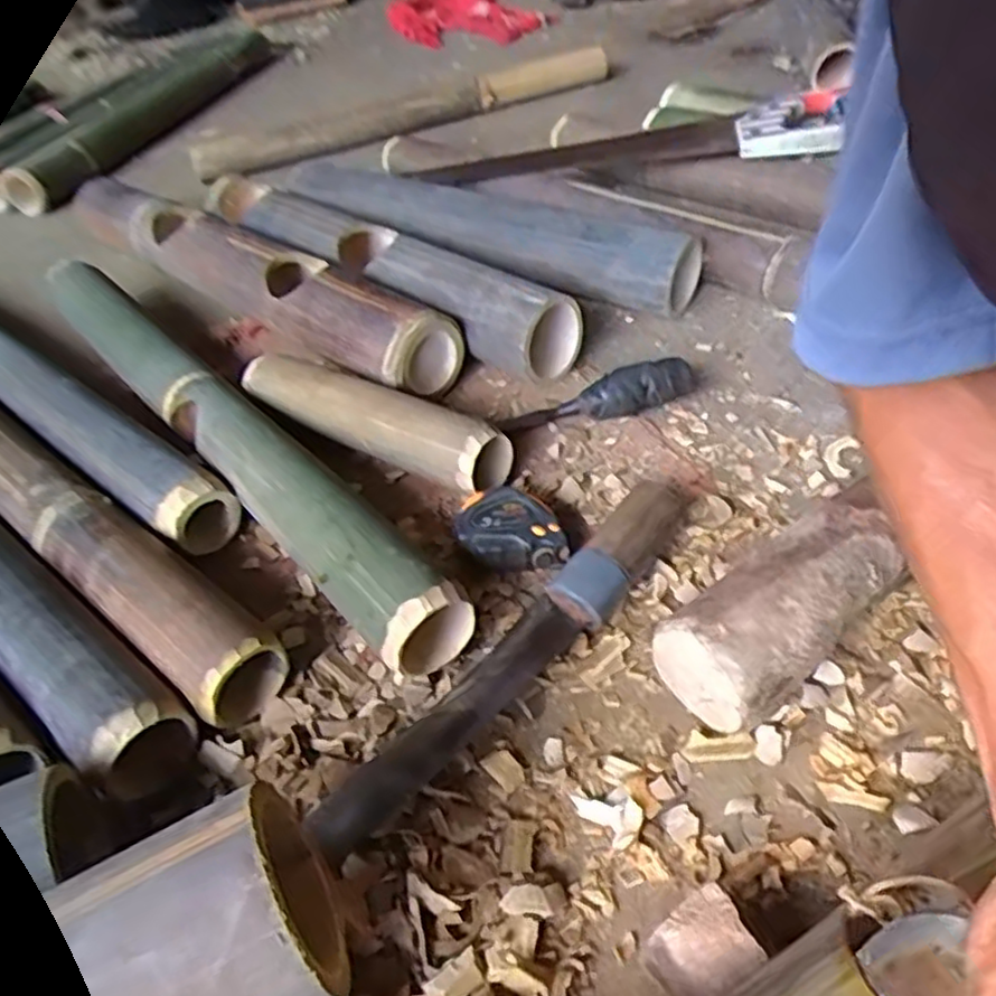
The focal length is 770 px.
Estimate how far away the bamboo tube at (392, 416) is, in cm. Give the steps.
Edge pixels: (247, 368), (511, 473)
Physical size ~ 22.8 cm
Apparent size = sqrt((511 - 247)**2 + (473 - 368)**2) = 284 px
Depth = focal length * physical size / apparent size = 770 * 22.8 / 284 = 61.8 cm
